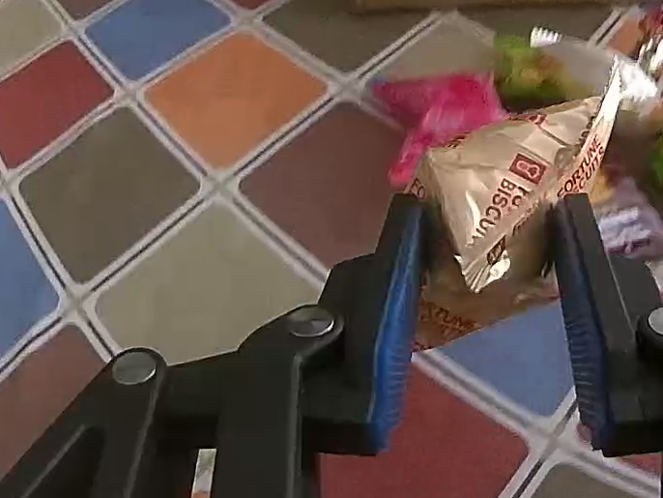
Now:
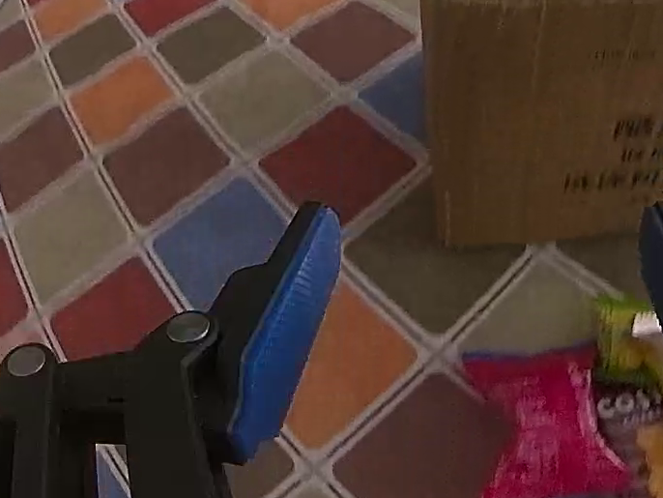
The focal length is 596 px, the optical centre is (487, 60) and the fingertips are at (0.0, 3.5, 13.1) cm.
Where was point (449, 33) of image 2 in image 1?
out of view
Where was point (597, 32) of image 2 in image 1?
out of view
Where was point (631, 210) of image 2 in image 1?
out of view
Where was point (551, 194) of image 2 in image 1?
out of view
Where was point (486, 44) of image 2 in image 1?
out of view
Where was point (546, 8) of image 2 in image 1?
out of view
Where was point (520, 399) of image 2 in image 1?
[427, 104]
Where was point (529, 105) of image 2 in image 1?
out of view
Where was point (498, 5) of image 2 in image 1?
out of view
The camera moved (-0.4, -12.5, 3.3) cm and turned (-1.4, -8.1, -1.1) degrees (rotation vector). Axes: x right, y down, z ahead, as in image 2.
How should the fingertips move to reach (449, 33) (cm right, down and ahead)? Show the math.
In image 1: out of view, so can't triangulate
Estimated depth ≈ 18.5 cm
Right of the camera = (x − centre x) × depth / focal length = (449 − 487) × 18.5 / 596 = -1.2 cm
Down from the camera = (y − centre y) × depth / focal length = (33 − 60) × 18.5 / 596 = -0.8 cm
Offset = (right, down, depth) − fingertips = (-1.2, -0.8, 18.5) − (0.0, 3.5, 13.1) = (-1.2, -4.3, 5.4) cm
Would the fingertips close on that exact spot? no
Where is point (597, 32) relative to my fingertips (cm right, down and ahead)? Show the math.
In image 1: out of view, so can't triangulate
Estimated depth ≈ 18.8 cm
Right of the camera = (x − centre x) × depth / focal length = (597 − 487) × 18.8 / 596 = 3.5 cm
Down from the camera = (y − centre y) × depth / focal length = (32 − 60) × 18.8 / 596 = -0.9 cm
Offset = (right, down, depth) − fingertips = (3.5, -0.9, 18.8) − (0.0, 3.5, 13.1) = (3.5, -4.4, 5.7) cm
Would the fingertips close on that exact spot? no
